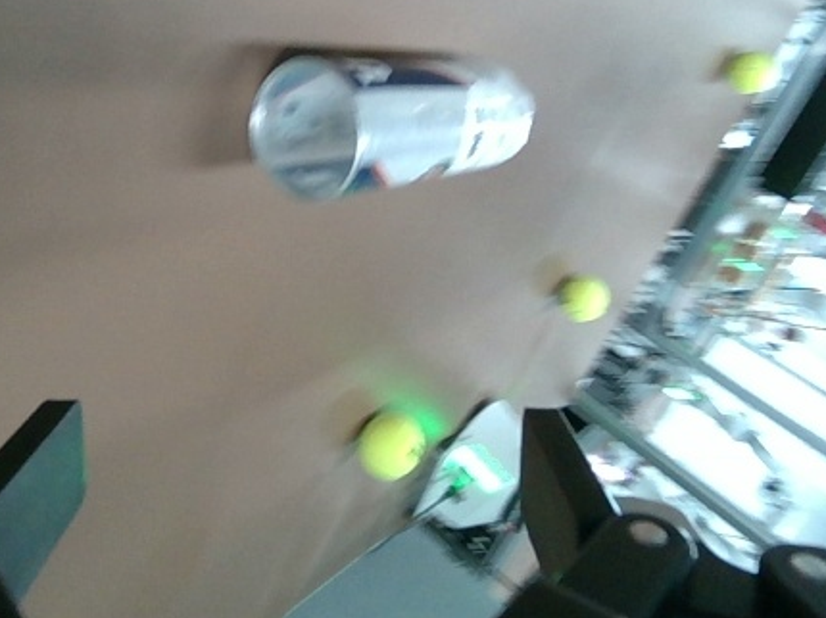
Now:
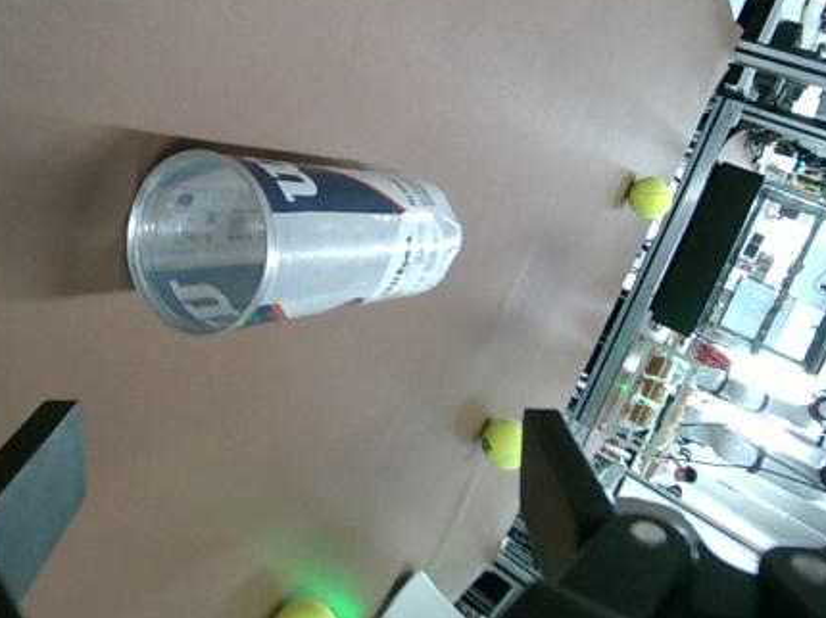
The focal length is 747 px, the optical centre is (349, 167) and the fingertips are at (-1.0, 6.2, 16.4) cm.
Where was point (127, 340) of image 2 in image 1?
[252, 205]
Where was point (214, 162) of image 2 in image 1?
[315, 65]
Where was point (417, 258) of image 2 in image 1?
[489, 138]
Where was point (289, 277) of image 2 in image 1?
[376, 156]
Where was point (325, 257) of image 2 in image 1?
[404, 140]
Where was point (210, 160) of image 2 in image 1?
[312, 64]
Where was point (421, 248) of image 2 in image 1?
[491, 130]
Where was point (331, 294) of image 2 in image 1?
[413, 169]
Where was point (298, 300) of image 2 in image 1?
[388, 172]
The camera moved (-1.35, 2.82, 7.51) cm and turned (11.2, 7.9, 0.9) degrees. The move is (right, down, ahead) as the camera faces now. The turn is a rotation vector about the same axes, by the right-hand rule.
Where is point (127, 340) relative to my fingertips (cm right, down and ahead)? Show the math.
Match in image 1: (252, 205)
Lens distortion: small, but the parallax is too slight for a reliable depth
Estimated depth: about 35.3 cm
Right of the camera = (x - centre x) * depth / focal length = (127 - 349) * 35.3 / 747 = -10.5 cm
Down from the camera = (y - centre y) * depth / focal length = (340 - 167) * 35.3 / 747 = 8.2 cm
From the fingertips = (right, down, depth) - fingertips = (-10.5, 8.2, 35.3) - (-1.0, 6.2, 16.4) = (-9.5, 2.0, 18.9) cm
Between the fingers? no
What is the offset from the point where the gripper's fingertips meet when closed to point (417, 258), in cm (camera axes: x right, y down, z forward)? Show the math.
Match in image 1: (489, 138)
Lens distortion: small
Without the rotation = (489, 138) rotated by (-11.2, -7.9, -0.9) degrees = (386, 283)
Shift in x = 386 - 417 = -31 px
Pixels from centre = 386 - 349 = 37 px
Depth = (focal length * move right - pixels from centre * move ahead) / shift = (747 * (-1.35) - 37 * 7.51) / (-31) = (-1008.45 - 277.87) / (-31) = -1286.32 / (-31) = 41.5 cm
Right of the camera = (x - centre x) * depth / focal length = (417 - 349) * 41.5 / 747 = 3.8 cm
Down from the camera = (y - centre y) * depth / focal length = (258 - 167) * 41.5 / 747 = 5.1 cm
From the fingertips = (right, down, depth) - fingertips = (3.8, 5.1, 41.5) - (-1.0, 6.2, 16.4) = (4.8, -1.1, 25.1) cm
Between the fingers? no
